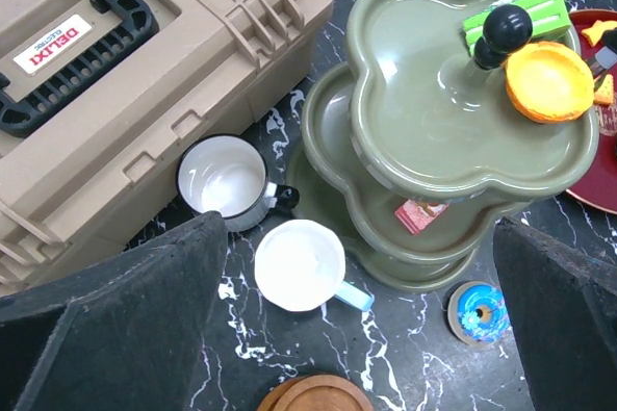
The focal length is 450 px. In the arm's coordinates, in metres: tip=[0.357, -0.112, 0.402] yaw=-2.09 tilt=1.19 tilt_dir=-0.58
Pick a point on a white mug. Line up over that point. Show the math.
White mug: pixel (298, 255)
Spot straight below the gripper: (320, 276)
Offset right in the image ≈ -0.021 m
Offset up in the image ≈ 0.019 m
Image right, in the arm's axes = (cos(yaw), sin(yaw)) = (cos(-2.09), sin(-2.09)) = (-0.496, -0.868)
Image up, in the arm's axes = (-sin(yaw), cos(yaw)) = (0.868, -0.496)
Move = offset right · image right + offset up · image up = -0.021 · (-0.496, -0.868) + 0.019 · (0.868, -0.496) = (0.027, 0.009) m
Target = tip + move = (0.357, -0.112) + (0.027, 0.009) = (0.384, -0.103) m
Distance to move = √(0.027² + 0.009²) = 0.028 m
Lined up to begin with (within 0.02 m)? 0.028 ≥ 0.02, so no
